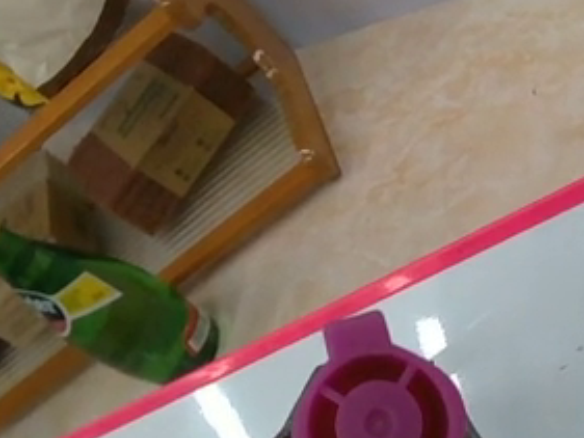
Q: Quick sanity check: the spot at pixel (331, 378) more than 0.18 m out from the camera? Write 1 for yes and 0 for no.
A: 0
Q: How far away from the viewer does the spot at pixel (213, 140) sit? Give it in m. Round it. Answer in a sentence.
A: It's 0.67 m away.
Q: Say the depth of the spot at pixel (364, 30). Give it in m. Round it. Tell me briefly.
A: 0.68 m, roughly.
